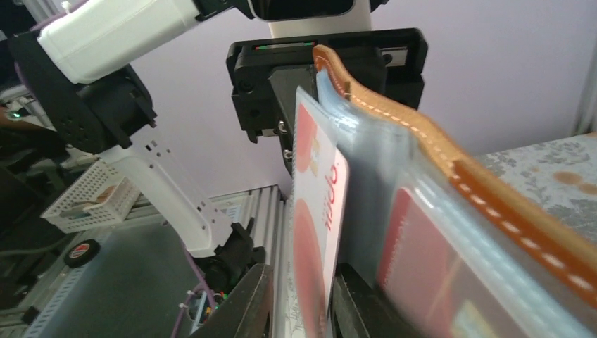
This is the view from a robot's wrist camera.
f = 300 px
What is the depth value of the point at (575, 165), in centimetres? 59.1 cm
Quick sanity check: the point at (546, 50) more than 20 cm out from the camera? yes
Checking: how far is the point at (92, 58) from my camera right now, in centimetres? 28.2 cm
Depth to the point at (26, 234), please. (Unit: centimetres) 166.9 cm
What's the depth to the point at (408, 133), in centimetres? 6.4 cm
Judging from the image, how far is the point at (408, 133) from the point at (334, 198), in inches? 0.9 in
